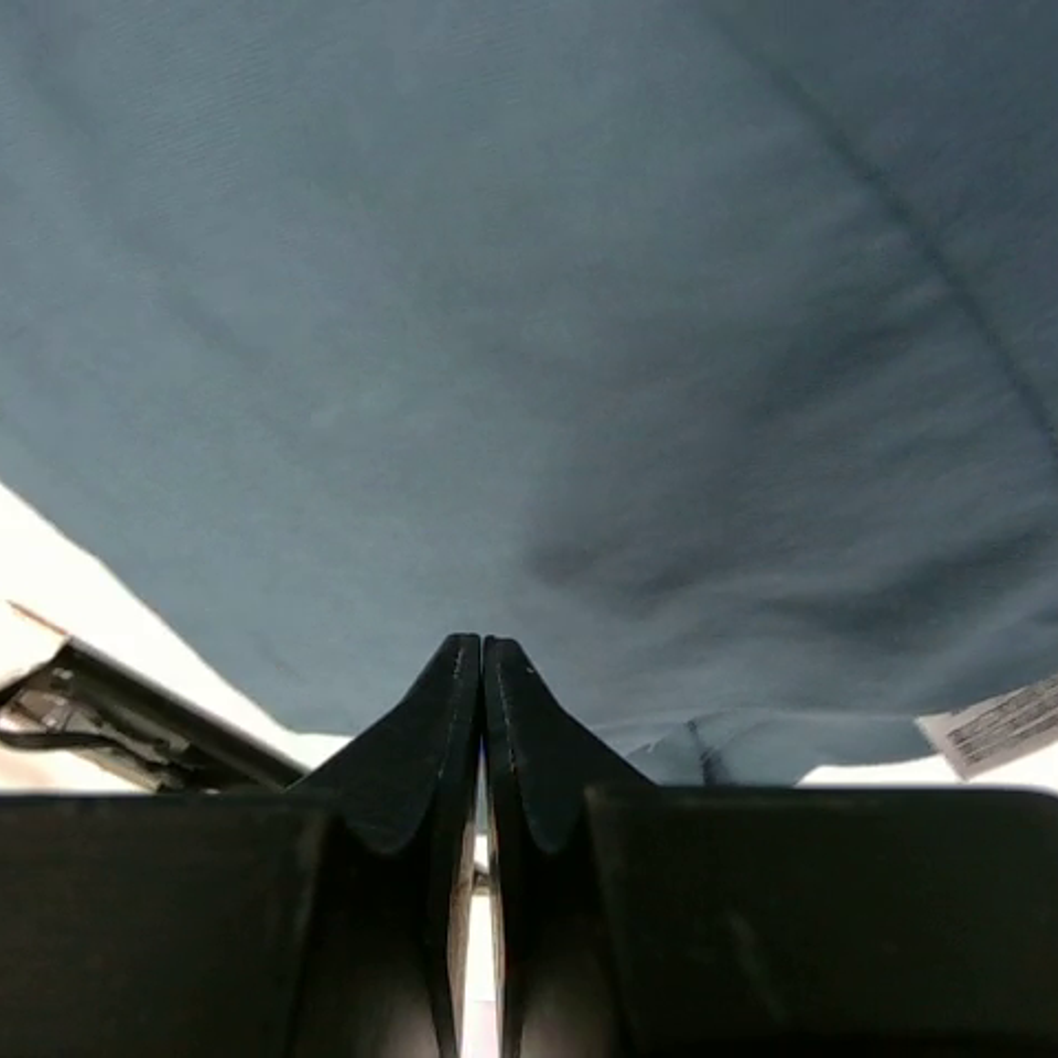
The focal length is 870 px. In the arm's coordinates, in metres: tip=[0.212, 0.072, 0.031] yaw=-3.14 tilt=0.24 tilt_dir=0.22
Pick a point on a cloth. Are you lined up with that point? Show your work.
Cloth: pixel (444, 289)
Spot straight below the gripper: (507, 545)
Offset right in the picture: about -0.010 m
Offset up in the picture: about 0.054 m
Picture right, in the arm's axes = (cos(yaw), sin(yaw)) = (cos(-3.14), sin(-3.14)) = (-1.000, -0.002)
Picture up, in the arm's axes = (-sin(yaw), cos(yaw)) = (0.002, -1.000)
Move = offset right * picture right + offset up * picture up = -0.010 * (-1.000, -0.002) + 0.054 * (0.002, -1.000) = (0.010, -0.054) m
Goal = tip + move = (0.212, 0.072) + (0.010, -0.054) = (0.222, 0.018) m
Length of the move = sqrt(0.010^2 + (-0.054)^2) = 0.055 m
Lined up (within 0.02 m)? 0.055 >= 0.02, so no
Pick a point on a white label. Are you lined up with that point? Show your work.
White label: pixel (1012, 724)
Spot straight below the gripper: (507, 545)
Offset right in the picture: about 0.095 m
Offset up in the picture: about -0.017 m
Picture right, in the arm's axes = (cos(yaw), sin(yaw)) = (cos(-3.14), sin(-3.14)) = (-1.000, -0.002)
Picture up, in the arm's axes = (-sin(yaw), cos(yaw)) = (0.002, -1.000)
Move = offset right * picture right + offset up * picture up = 0.095 * (-1.000, -0.002) + (-0.017) * (0.002, -1.000) = (-0.095, 0.017) m
Goal = tip + move = (0.212, 0.072) + (-0.095, 0.017) = (0.117, 0.089) m
Length of the move = sqrt((-0.095)^2 + 0.017^2) = 0.097 m
Lined up (within 0.02 m)? 0.097 >= 0.02, so no
